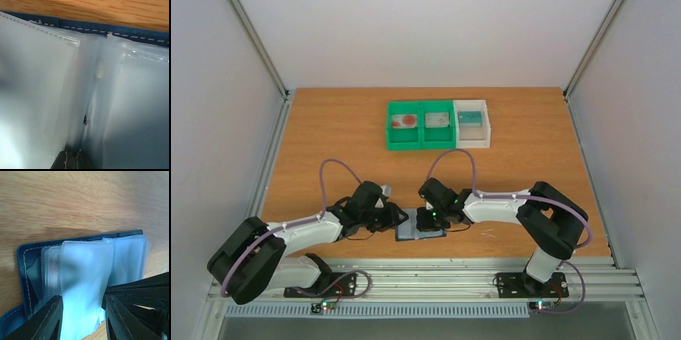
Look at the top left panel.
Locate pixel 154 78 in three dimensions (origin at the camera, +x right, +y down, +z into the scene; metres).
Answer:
(0.024, -0.002, 0.069)

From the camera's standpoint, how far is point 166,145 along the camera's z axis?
0.237 feet

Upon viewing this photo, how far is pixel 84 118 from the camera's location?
0.279ft

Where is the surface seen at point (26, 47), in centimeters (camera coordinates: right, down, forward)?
(-2.5, -1.6, 8.5)

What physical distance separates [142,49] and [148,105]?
20 mm

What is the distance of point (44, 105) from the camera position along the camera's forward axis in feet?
0.29

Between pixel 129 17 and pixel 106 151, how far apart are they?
2.13 inches

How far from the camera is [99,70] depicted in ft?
0.26

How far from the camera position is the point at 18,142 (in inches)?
4.05

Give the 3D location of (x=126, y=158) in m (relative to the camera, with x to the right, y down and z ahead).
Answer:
(0.017, 0.030, 0.081)

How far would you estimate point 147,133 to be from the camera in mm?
74

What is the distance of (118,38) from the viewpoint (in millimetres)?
73

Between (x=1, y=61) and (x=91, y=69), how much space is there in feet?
0.15

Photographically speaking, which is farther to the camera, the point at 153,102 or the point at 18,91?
the point at 18,91

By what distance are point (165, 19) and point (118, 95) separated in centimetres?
3.0

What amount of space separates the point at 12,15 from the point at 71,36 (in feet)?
0.13

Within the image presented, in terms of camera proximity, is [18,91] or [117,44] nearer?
[117,44]

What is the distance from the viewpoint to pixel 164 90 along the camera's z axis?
0.07m

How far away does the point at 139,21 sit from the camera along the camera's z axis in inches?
2.83

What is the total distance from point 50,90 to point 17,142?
40 millimetres
